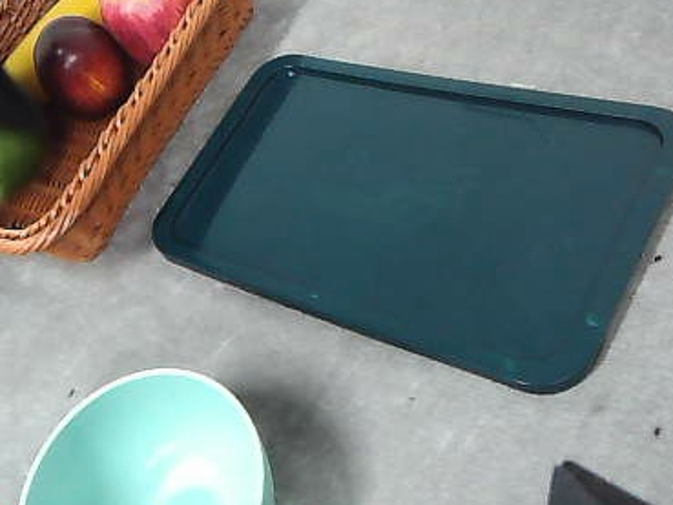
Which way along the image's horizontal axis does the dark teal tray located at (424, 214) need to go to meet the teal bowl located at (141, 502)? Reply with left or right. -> left
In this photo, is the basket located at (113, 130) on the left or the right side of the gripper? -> left
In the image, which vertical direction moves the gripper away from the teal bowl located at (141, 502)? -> up
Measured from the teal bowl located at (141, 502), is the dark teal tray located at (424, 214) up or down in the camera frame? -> up
